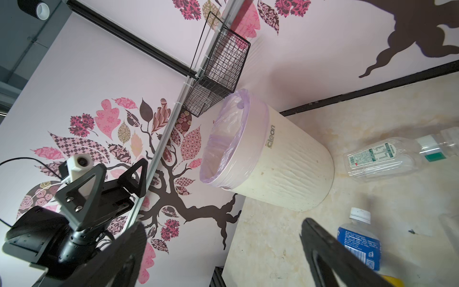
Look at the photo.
Q: Would moving right or moving left take the gripper toward the bin located at [263, 159]?
A: Right
Q: Left or right: in which direction does the green-and-white label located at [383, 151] need to move to be horizontally centred, with the camera kept still?
A: Left
Q: Will moving the gripper forward by 20 inches overshoot the bin located at [263, 159] at the fingertips?
A: Yes
